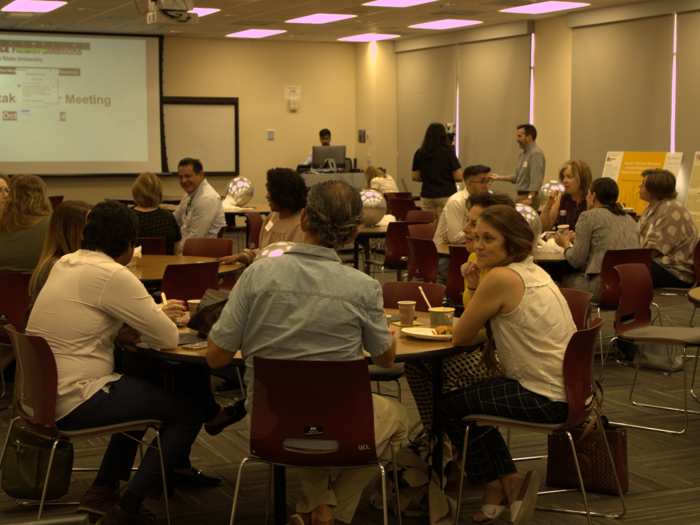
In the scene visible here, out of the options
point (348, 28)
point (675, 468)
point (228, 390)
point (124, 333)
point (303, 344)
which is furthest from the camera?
point (348, 28)

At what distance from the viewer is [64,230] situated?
11.8 ft

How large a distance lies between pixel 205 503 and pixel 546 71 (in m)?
10.0

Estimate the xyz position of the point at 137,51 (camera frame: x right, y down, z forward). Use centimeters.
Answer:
(-361, -358, 1382)

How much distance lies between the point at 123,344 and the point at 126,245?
1.18 feet

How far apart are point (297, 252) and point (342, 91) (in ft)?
45.0

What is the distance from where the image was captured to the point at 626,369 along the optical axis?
5449 millimetres

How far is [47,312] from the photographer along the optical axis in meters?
2.83

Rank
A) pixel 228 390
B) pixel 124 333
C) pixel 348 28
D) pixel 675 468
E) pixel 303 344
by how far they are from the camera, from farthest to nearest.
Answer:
pixel 348 28 > pixel 228 390 > pixel 675 468 > pixel 124 333 > pixel 303 344

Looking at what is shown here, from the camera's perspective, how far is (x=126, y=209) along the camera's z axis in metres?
2.99

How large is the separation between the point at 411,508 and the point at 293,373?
1099mm

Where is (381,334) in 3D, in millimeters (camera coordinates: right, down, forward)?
(98, 224, 2526)

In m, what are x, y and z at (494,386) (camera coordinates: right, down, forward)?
(0.52, 0.45, 2.93)

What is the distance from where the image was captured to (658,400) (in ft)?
15.5

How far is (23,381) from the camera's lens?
9.36 ft

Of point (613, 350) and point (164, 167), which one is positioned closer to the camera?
point (613, 350)

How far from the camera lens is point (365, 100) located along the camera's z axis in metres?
15.7

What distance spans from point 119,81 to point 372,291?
1232 cm

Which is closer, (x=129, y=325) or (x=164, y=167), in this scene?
(x=129, y=325)

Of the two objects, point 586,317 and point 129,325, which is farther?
point 586,317

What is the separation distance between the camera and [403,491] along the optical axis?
3173 mm

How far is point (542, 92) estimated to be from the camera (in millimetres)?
12061

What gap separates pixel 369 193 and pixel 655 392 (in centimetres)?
339
